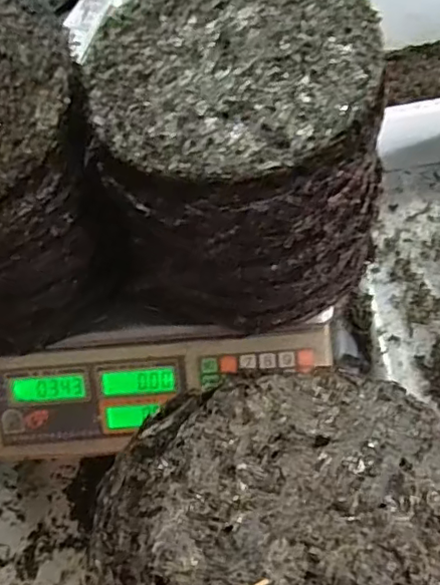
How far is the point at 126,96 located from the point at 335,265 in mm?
187

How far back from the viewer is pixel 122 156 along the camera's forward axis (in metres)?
0.39

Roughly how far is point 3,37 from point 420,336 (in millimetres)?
463

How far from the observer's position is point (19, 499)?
70.0 cm

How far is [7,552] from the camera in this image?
2.178ft

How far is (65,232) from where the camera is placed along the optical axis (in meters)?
0.46

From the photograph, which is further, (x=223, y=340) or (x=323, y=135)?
(x=223, y=340)

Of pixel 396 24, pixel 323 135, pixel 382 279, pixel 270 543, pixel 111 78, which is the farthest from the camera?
pixel 396 24

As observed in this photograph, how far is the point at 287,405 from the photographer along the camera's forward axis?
34.7 cm

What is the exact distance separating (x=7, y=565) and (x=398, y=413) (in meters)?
0.53

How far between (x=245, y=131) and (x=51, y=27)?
0.551 feet

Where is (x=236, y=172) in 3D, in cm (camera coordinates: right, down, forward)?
(1.1, -7.4, 36.8)

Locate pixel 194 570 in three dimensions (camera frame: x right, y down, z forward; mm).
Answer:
(-13, 145, 295)

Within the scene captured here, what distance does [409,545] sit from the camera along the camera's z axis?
307 mm

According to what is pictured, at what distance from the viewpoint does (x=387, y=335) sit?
0.62m

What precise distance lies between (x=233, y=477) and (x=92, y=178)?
9.66 inches

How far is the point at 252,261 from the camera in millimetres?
417

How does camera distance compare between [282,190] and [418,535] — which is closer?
[418,535]

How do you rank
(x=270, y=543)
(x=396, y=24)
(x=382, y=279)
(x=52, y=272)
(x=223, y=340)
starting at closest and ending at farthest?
(x=270, y=543), (x=52, y=272), (x=223, y=340), (x=382, y=279), (x=396, y=24)

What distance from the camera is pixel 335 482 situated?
321 mm

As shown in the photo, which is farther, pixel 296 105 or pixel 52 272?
pixel 52 272

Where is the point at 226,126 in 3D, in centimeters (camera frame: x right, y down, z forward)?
(0.5, -10.6, 38.8)

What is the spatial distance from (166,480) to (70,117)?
0.879 feet
